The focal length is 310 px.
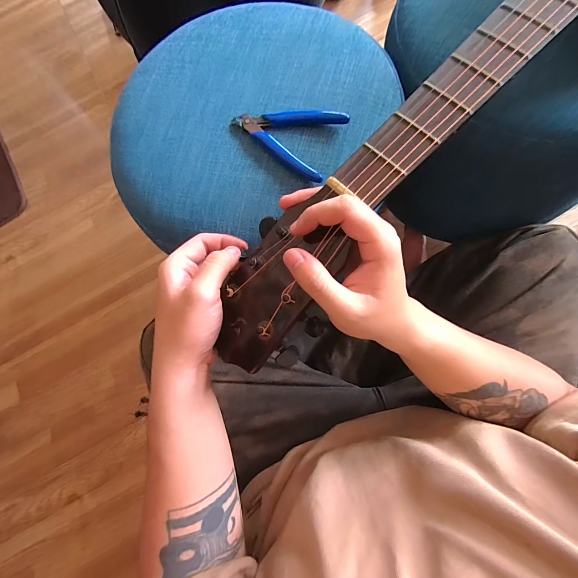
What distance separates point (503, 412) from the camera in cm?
31.8

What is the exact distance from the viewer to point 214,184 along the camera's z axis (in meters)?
0.326

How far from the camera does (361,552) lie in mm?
234

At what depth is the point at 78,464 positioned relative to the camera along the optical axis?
25.63 inches

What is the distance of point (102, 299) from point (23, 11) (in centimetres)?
105.5

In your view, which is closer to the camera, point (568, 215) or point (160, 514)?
point (160, 514)

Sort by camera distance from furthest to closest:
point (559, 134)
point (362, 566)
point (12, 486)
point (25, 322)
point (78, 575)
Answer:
1. point (25, 322)
2. point (12, 486)
3. point (78, 575)
4. point (559, 134)
5. point (362, 566)

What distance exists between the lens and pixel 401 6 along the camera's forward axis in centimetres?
38.4

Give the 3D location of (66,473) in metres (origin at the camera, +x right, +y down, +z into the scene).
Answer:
(-0.461, 0.383, 0.649)

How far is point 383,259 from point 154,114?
31.3 cm

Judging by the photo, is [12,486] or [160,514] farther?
[12,486]

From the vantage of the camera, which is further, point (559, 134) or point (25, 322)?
point (25, 322)

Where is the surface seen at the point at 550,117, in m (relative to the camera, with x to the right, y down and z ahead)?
(0.260, -0.170, 0.311)

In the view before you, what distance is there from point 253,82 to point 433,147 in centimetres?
22.5

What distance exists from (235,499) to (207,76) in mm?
467

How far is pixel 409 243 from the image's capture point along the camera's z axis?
60.9cm

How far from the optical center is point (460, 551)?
20.5 cm

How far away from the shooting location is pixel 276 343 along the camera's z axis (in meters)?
0.270

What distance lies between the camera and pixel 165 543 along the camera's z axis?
277 millimetres

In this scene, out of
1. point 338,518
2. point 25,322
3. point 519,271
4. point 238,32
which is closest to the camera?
point 338,518

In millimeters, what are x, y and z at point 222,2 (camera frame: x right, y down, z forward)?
(-112, -487, 531)

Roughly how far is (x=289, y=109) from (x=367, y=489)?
1.294 ft

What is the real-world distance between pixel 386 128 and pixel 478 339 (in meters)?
0.232
